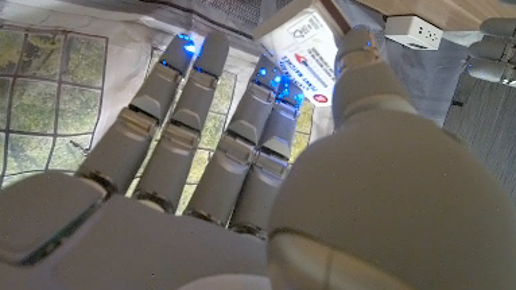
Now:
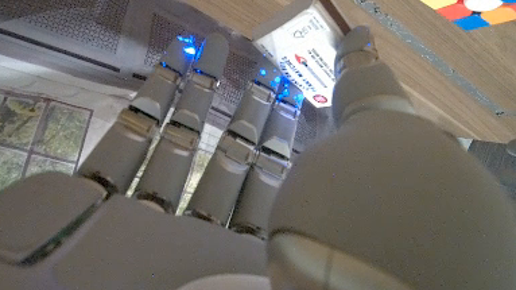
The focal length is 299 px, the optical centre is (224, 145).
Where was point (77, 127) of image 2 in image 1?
[97, 55]
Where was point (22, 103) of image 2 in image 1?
[42, 37]
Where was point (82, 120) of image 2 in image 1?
[100, 48]
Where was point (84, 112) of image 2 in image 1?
[100, 40]
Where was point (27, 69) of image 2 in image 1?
[40, 4]
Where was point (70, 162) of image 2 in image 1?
[96, 88]
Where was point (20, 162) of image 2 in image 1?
[53, 92]
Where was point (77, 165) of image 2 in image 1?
[103, 91]
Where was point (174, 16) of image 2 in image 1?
out of view
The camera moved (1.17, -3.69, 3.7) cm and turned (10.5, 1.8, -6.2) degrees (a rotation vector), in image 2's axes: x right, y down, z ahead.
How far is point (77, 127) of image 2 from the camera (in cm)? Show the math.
Match in image 1: (97, 55)
Lens distortion: small, but non-square pixels can throw off triangulation
Depth ≈ 41.0 cm
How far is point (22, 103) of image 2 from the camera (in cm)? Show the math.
Match in image 1: (42, 37)
Lens distortion: small, but non-square pixels can throw off triangulation
Depth ≈ 40.0 cm
